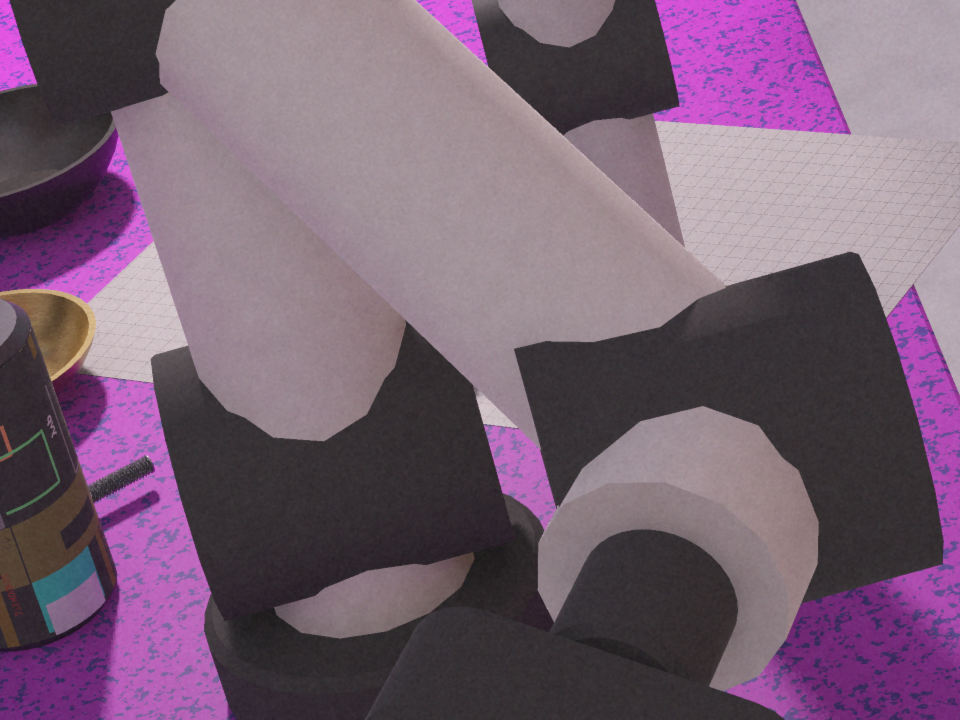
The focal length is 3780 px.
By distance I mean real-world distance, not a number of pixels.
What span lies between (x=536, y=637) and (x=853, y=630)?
32.1 cm

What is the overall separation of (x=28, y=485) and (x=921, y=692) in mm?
340

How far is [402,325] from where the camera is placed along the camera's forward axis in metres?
1.277

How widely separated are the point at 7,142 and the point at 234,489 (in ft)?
1.740

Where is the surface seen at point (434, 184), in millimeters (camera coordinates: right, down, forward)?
(-13, -52, 1117)

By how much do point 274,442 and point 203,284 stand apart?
0.064 m

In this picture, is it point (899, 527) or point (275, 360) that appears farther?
point (275, 360)

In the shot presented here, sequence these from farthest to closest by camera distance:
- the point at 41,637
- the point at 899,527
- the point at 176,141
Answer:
the point at 41,637 > the point at 176,141 > the point at 899,527

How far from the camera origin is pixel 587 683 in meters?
0.994

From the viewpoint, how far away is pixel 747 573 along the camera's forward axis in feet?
3.432

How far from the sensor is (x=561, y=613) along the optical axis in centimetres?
103.0

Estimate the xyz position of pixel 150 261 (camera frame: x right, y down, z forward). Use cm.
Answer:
(-14.4, -4.3, 165.7)

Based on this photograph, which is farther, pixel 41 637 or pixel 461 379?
pixel 41 637

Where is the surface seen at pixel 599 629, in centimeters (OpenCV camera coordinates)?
(3.2, 7.2, 101.0)

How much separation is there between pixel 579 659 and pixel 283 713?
0.323 meters

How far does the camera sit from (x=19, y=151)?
1756mm

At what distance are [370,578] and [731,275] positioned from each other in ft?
0.955

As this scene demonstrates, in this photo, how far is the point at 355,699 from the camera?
129.2 centimetres

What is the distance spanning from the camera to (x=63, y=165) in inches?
68.74

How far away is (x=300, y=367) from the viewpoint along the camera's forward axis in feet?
4.097

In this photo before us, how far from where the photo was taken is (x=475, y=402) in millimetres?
1266

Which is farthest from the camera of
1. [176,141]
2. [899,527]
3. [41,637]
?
[41,637]

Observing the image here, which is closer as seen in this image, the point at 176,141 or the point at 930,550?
the point at 930,550
